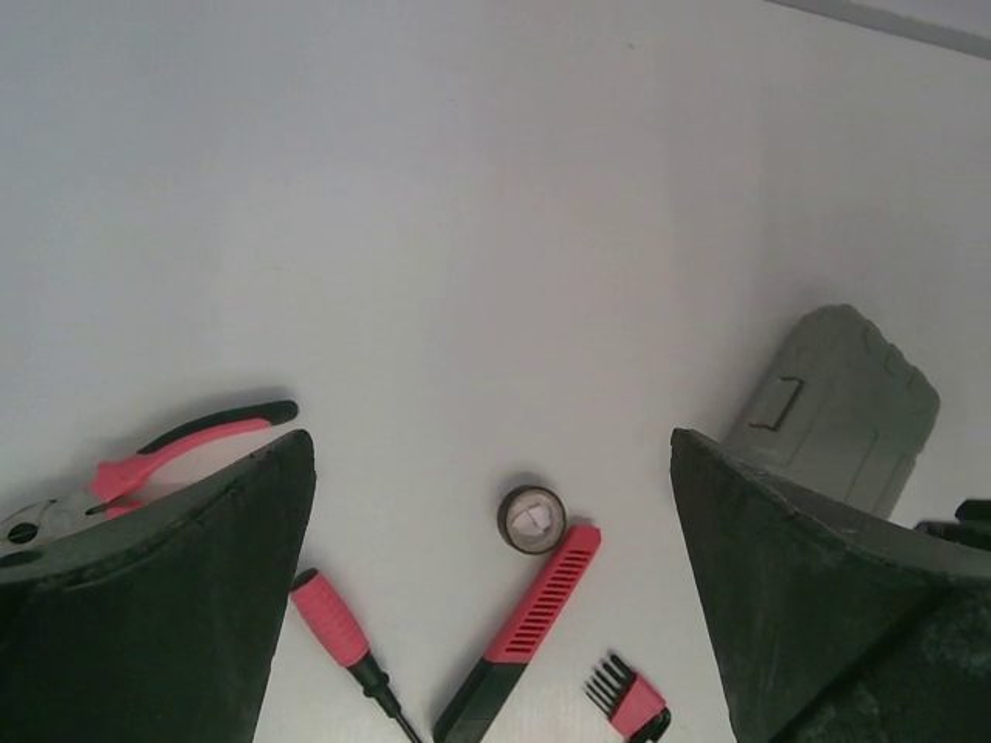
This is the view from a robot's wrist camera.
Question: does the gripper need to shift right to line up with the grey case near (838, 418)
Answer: Yep

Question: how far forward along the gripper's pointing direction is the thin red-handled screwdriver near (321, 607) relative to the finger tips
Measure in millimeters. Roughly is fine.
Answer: Around 30 mm

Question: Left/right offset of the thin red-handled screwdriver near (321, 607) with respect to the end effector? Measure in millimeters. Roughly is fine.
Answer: Left 95 mm

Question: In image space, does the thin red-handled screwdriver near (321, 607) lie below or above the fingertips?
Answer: Below

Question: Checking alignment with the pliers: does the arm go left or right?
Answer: Left

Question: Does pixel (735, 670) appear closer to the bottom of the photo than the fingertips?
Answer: Yep

